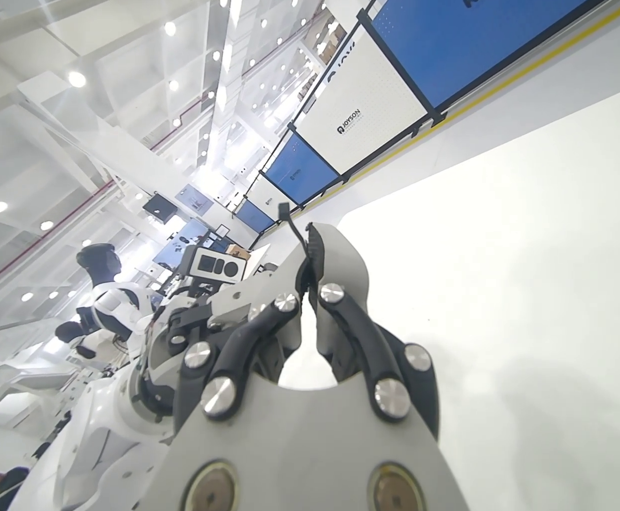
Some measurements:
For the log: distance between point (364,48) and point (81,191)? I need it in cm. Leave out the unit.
647.3

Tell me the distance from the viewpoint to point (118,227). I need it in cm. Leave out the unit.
557.2

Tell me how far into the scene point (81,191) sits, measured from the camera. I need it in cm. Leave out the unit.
503.9

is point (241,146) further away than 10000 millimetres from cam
no

